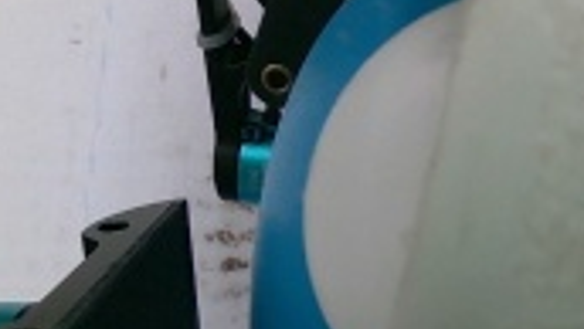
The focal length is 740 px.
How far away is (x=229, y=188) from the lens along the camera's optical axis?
171 mm

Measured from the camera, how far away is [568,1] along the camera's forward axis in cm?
6.6

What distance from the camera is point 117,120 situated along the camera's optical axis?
314 mm

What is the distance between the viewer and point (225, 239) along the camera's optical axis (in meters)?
0.30

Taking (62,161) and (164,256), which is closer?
(164,256)

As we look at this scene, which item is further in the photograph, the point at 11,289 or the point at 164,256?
the point at 11,289

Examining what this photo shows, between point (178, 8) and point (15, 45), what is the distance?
6.9cm

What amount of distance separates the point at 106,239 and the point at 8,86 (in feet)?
0.82

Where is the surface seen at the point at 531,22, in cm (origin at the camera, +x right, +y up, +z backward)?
(2.2, 1.3, -6.7)

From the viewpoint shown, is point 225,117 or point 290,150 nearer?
point 290,150

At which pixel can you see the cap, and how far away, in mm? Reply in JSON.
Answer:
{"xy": [534, 198], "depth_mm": 68}

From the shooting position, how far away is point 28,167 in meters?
0.32

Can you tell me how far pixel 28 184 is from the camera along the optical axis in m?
0.32

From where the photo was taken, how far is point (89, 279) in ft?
0.28

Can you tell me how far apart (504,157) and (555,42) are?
1.2 cm

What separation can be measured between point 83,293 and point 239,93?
0.09 m

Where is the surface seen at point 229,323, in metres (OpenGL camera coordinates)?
(-0.024, -0.063, -0.292)

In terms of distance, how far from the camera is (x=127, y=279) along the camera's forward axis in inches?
3.46
